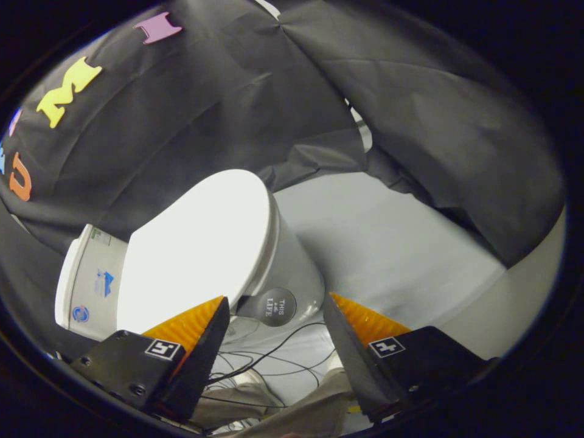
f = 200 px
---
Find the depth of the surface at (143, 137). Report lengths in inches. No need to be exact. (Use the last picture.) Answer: Around 20 in.
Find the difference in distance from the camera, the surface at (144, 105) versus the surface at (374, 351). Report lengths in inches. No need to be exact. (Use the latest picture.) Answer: 14 in behind.
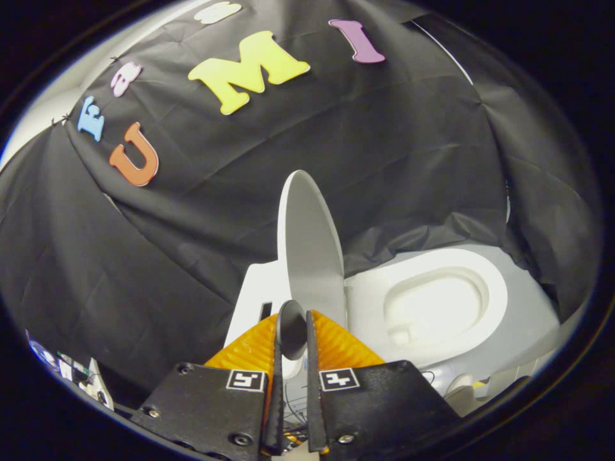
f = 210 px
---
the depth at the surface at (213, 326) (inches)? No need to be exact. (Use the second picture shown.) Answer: Somewhere near 37 in.
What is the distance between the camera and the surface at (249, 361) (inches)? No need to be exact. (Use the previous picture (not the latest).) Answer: Its depth is about 17 in.
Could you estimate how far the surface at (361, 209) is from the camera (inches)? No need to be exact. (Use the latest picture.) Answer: The depth is 34 in.
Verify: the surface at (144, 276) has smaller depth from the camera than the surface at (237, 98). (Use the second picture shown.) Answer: no
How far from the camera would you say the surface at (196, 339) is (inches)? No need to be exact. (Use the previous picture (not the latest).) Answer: Its depth is about 3 in.
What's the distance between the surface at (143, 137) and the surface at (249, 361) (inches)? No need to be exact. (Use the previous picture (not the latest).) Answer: The distance is about 38 in.
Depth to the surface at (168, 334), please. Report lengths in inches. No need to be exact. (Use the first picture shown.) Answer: I'd estimate 3 in.
